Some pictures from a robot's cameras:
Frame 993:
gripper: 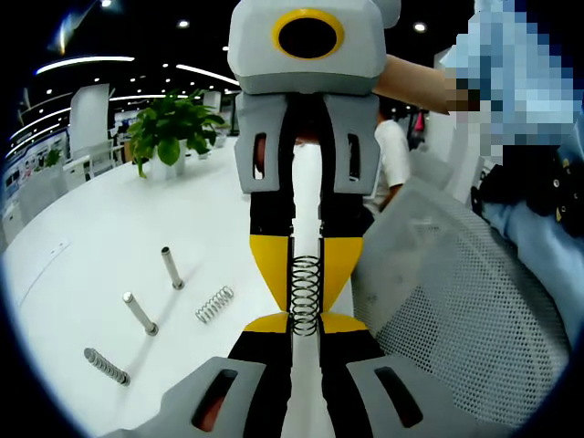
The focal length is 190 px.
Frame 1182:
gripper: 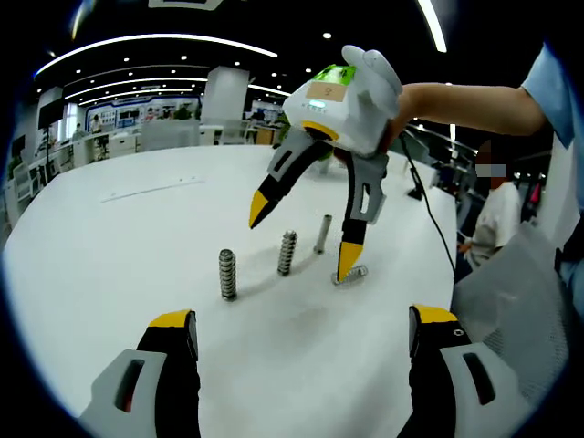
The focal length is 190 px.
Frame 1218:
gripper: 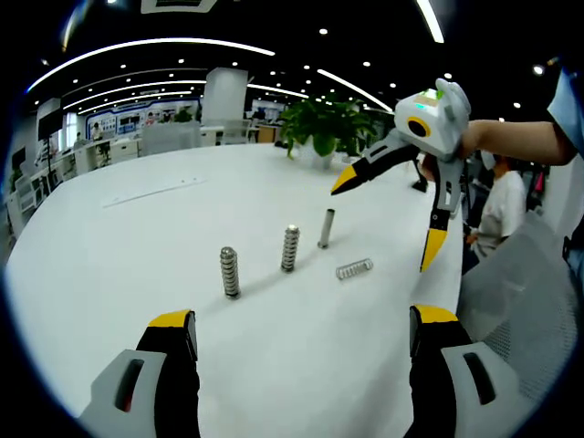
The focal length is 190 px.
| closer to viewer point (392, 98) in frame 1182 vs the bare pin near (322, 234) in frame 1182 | Point (392, 98) in frame 1182 |
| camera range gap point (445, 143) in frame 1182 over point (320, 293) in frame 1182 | 407.1 cm |
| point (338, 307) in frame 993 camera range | 21.6 cm |
